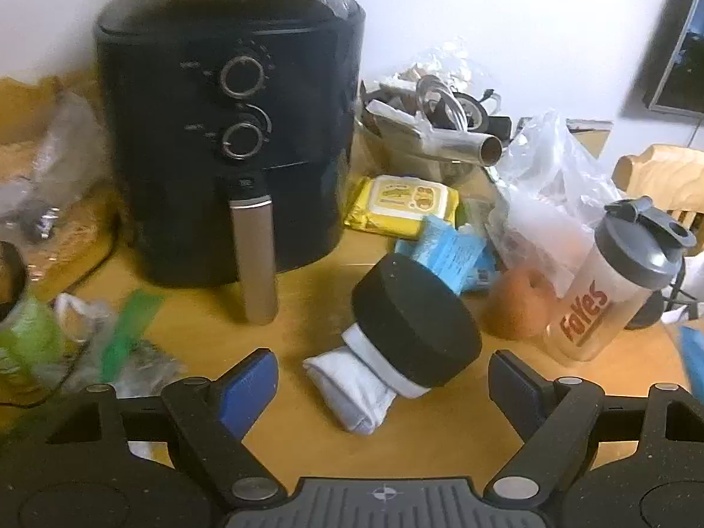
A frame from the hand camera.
Q1. A point further along the ray from the yellow pack past the shaker bottle at (636, 255) lies on which side of the shaker bottle at (636, 255), left or right? Return JSON.
A1. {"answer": "right"}

Q2. If a curtain were drawn across the photo starting from the left edge, would the shaker bottle at (636, 255) be hidden before the centre is? Return JSON.
A2. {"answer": "no"}

Q3. A laser rangefinder at the camera fires one pulse that strikes both the shaker bottle at (636, 255) and the yellow pack. Does the reflection off the shaker bottle at (636, 255) come back later? Return JSON.
A3. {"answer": "no"}

